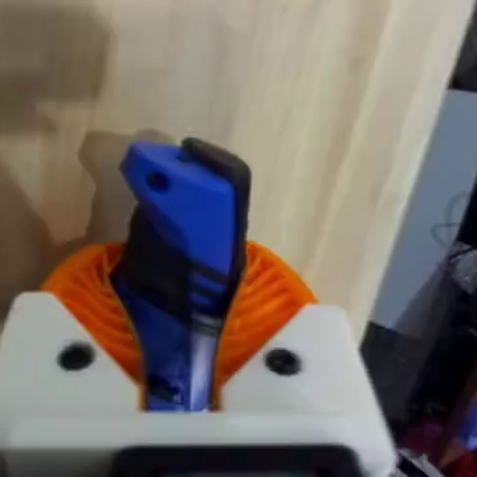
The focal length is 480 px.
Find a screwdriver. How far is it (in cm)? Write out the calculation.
Pixel: (179, 252)
Edge pixels: (116, 268), (237, 280)
Apparent size = √((237 - 116)² + (280 - 268)²) = 122 px
True size ≈ 4.4 cm
Depth = focal length · true size / apparent size = 480 · 4.4 / 122 = 17.3 cm
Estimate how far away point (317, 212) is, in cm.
28.8
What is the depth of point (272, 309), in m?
0.164
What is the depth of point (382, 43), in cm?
27.0
